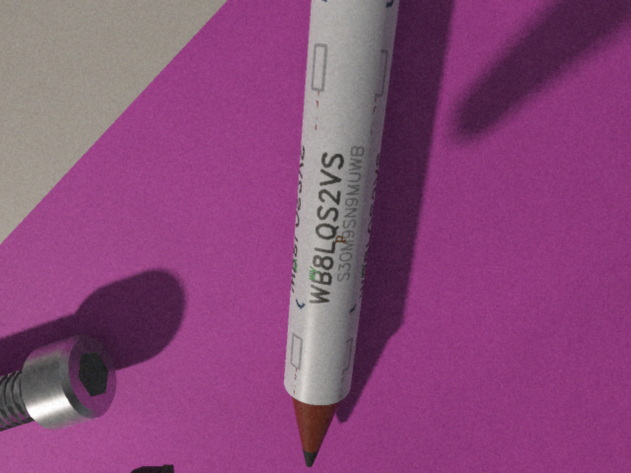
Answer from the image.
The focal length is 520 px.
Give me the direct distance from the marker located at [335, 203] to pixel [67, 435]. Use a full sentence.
A straight line from the marker located at [335, 203] to pixel [67, 435] would be 0.095 m long.
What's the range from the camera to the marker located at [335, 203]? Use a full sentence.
The camera sees the marker located at [335, 203] at a depth of 0.094 m.
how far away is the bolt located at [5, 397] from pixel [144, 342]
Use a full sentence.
Measured point to point, pixel [144, 342] and the bolt located at [5, 397] are 0.030 m apart.
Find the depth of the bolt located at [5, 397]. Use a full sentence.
From where the picture was taken, the bolt located at [5, 397] is about 0.113 m away.
